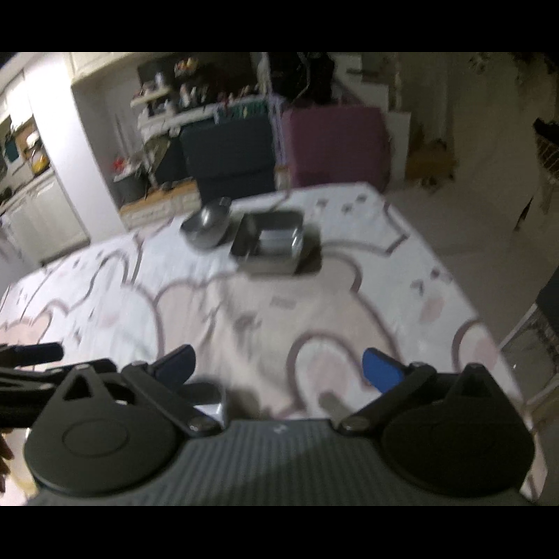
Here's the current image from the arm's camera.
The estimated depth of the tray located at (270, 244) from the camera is 42 cm.
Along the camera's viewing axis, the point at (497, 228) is 154 cm out.
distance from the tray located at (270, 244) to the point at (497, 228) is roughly 218 cm
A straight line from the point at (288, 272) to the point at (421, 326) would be 20 cm long.
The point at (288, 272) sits 37 cm from the camera.
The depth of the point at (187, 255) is 44 cm.
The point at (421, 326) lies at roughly 28 cm from the camera.
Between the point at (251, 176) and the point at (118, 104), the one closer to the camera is the point at (251, 176).
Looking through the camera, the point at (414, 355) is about 26 cm away.
